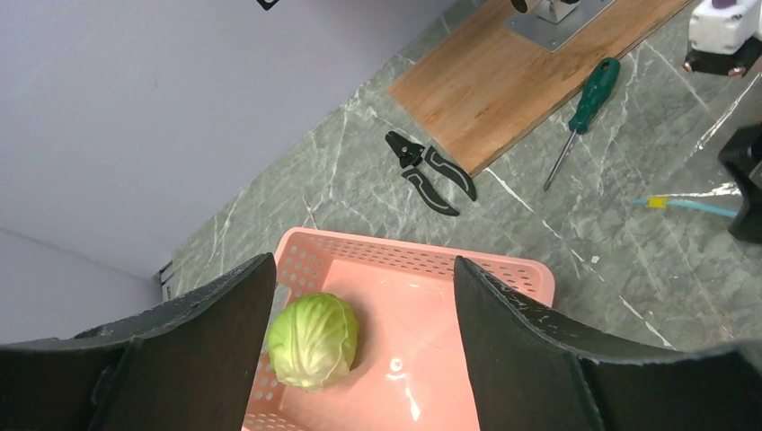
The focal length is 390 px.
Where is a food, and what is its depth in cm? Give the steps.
Pixel: (310, 338)
Endpoints: (270, 362), (356, 322)
Size in the image = sqrt((356 - 270)**2 + (362 - 322)**2) = 95 px
Real size ~ 9.3 cm
Depth = focal length * real size / size in the image = 390 * 9.3 / 95 = 38.2 cm
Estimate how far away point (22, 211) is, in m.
0.55
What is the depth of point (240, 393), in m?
0.11
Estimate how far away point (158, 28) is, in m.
0.48
